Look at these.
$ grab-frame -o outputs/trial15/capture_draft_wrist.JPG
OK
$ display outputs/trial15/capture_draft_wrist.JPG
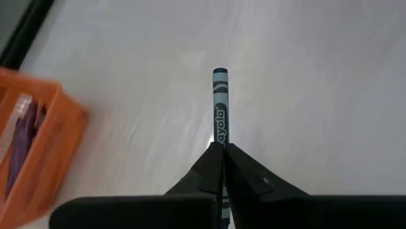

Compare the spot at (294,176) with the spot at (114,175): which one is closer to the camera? the spot at (294,176)
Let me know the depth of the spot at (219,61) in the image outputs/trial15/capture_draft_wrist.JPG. 21.9 cm
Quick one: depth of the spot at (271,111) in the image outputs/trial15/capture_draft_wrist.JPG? 19.2 cm
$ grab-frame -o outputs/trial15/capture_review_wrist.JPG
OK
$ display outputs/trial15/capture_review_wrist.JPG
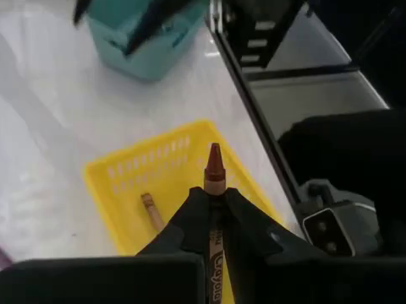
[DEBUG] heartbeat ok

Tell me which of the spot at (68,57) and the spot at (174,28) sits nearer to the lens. the spot at (68,57)
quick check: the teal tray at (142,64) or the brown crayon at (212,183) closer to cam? the brown crayon
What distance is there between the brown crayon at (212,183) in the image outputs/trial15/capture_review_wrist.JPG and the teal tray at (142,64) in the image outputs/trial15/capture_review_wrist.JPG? 23.9 cm
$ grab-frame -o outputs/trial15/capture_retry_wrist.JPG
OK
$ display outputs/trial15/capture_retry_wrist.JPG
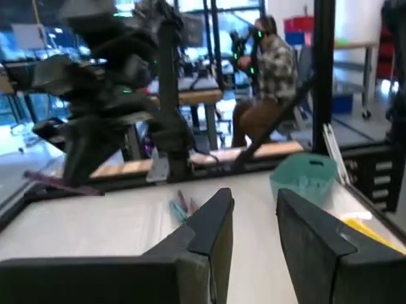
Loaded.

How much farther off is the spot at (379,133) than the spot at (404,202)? 101.4 cm
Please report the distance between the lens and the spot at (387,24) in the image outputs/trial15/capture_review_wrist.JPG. 159.2 cm
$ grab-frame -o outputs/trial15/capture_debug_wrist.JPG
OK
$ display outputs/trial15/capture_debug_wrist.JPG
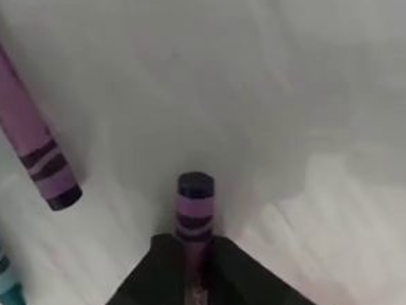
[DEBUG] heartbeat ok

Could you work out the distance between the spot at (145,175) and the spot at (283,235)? 3.6 cm
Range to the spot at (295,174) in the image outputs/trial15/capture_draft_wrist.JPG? 17.2 cm
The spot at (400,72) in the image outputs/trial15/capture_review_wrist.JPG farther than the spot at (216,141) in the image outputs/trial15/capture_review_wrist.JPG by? 133.0 cm
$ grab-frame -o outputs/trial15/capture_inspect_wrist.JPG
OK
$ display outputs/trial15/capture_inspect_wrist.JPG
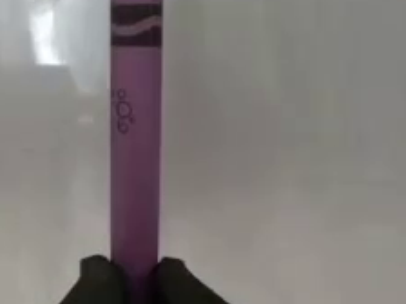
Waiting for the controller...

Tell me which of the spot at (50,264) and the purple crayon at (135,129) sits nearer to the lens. the purple crayon at (135,129)
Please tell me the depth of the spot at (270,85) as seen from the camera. 13.9 cm
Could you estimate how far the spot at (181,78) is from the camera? 13.8 cm
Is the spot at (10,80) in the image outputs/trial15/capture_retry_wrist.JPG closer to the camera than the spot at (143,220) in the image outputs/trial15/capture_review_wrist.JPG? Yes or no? no
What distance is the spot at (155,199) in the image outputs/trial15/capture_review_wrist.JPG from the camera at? 25.0 cm
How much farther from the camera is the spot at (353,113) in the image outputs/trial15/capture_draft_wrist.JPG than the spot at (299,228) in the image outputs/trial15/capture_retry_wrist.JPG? 10.0 cm
